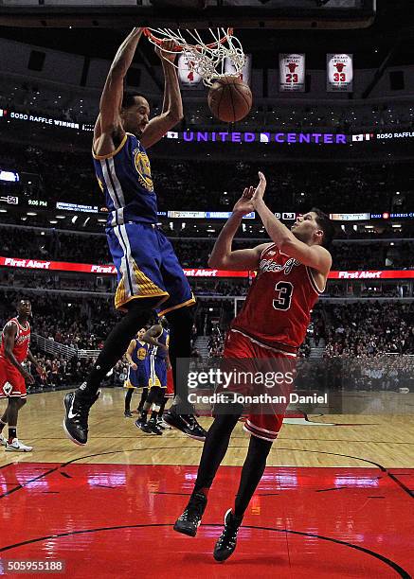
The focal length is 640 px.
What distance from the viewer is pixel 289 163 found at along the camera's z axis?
127 ft

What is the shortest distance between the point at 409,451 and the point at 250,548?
17.6 ft

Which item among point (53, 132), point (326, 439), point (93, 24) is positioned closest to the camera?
point (93, 24)

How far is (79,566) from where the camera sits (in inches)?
153

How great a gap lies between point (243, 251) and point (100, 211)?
31668 mm

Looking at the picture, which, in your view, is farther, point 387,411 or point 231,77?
point 387,411

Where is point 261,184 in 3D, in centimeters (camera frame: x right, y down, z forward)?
(35, -69, 418)

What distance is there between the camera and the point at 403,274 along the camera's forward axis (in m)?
33.9

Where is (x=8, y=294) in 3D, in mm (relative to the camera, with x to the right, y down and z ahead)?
(-10422, 273, 33281)

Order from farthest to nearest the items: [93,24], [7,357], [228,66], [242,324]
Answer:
[7,357], [228,66], [242,324], [93,24]

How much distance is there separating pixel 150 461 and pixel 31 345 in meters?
20.0

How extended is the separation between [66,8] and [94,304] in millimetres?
33040

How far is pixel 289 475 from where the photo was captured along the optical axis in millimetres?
7102

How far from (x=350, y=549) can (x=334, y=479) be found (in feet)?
8.63

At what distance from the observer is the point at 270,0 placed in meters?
3.56

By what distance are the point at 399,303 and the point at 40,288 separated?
1975 cm

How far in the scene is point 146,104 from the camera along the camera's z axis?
4051 millimetres

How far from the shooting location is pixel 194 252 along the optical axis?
122 feet

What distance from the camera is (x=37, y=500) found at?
18.6ft

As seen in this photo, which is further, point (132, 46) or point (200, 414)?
point (200, 414)

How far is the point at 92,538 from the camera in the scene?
4527mm

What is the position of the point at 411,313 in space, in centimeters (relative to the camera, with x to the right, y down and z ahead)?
(1102, 130, 3422)

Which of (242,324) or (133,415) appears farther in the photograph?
(133,415)
